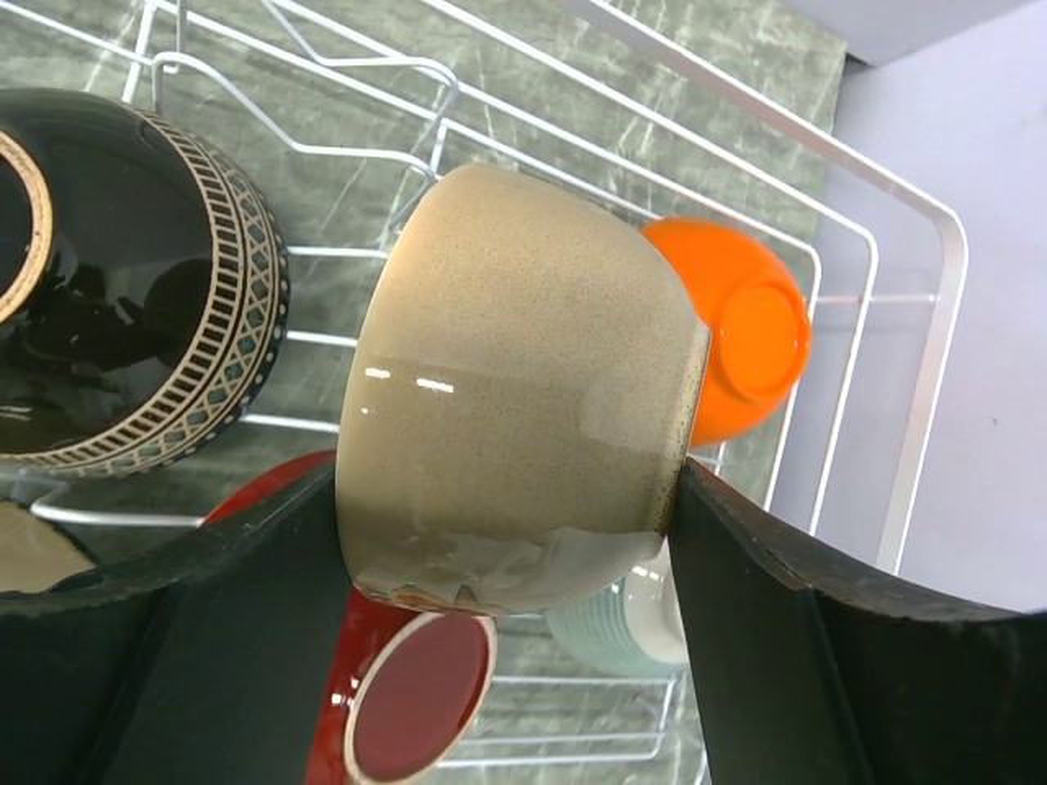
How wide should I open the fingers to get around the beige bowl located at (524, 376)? About 0.068 m
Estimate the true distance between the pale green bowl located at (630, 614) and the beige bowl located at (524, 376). About 0.187 m
